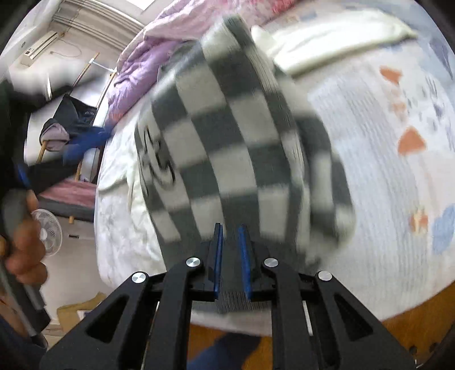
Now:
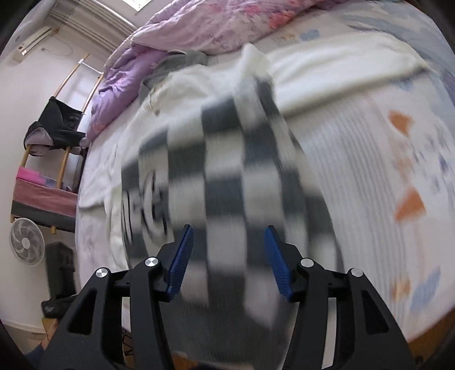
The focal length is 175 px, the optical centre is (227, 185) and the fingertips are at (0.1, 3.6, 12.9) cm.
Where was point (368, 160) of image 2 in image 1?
[365, 103]
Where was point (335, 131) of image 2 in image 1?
[335, 84]
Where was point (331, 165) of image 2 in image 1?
[333, 108]
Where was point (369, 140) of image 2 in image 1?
[364, 89]
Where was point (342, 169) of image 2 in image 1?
[343, 111]
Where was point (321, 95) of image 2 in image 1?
[320, 57]
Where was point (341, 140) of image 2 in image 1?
[340, 89]
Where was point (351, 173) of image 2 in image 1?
[352, 113]
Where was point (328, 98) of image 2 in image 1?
[327, 60]
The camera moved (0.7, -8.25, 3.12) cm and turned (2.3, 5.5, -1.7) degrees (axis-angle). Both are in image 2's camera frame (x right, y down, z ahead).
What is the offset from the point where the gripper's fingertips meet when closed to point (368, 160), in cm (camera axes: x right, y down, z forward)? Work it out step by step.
Same point in image 1: (365, 103)
Lens distortion: too large to triangulate
Depth ~ 18.7 cm
Right of the camera ~ 19.9 cm
Down from the camera ~ -3.5 cm
Offset = (right, down, depth) - fingertips = (19.9, -3.5, 18.7) - (0.1, 3.6, 12.9) = (19.8, -7.1, 5.8) cm
Between the fingers? no
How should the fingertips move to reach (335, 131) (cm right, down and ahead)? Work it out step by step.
Same point in image 1: (335, 84)
Lens distortion: too large to triangulate
Depth ~ 22.2 cm
Right of the camera ~ 16.6 cm
Down from the camera ~ -8.1 cm
Offset = (right, down, depth) - fingertips = (16.6, -8.1, 22.2) - (0.1, 3.6, 12.9) = (16.5, -11.7, 9.3) cm
Between the fingers? no
